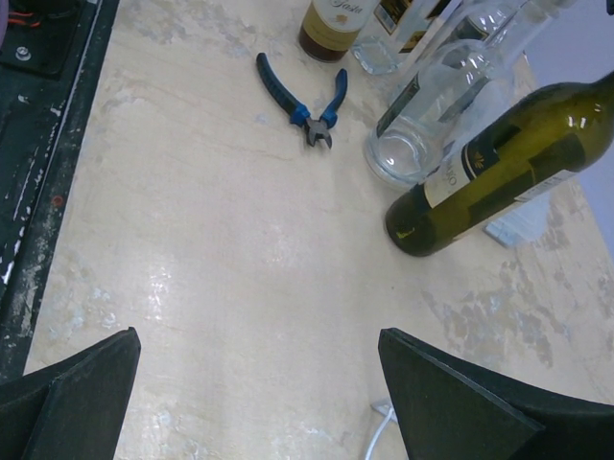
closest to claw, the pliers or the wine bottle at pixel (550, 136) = wine bottle
